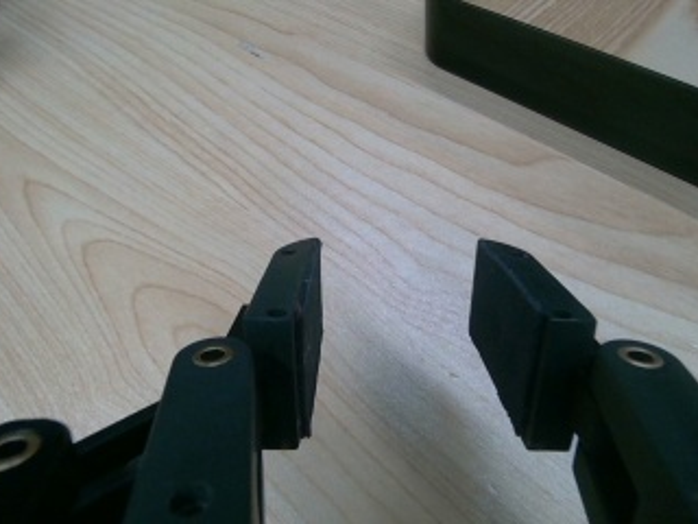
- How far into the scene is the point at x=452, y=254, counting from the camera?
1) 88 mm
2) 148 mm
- 2
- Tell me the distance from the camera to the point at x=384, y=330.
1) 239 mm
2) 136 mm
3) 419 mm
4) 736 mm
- 2
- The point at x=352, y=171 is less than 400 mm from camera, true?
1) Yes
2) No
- 1
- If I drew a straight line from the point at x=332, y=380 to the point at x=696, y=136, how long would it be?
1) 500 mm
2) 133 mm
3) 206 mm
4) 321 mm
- 2
